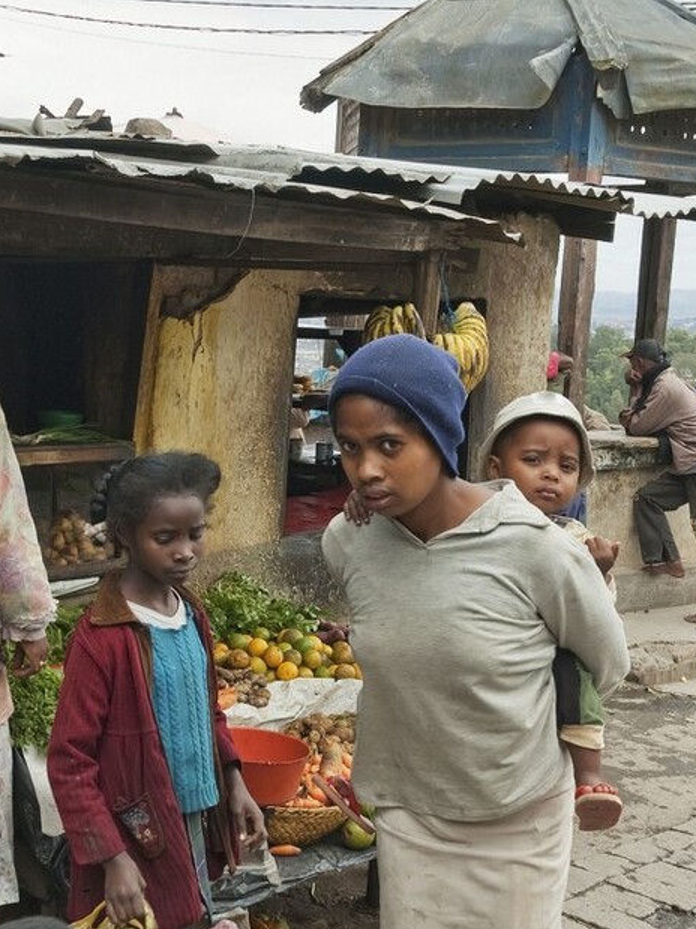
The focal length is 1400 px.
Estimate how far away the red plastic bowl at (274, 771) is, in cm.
473.8
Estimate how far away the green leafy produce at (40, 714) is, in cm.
475.0
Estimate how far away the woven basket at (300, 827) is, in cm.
483.2
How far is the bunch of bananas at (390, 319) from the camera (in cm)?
606.2
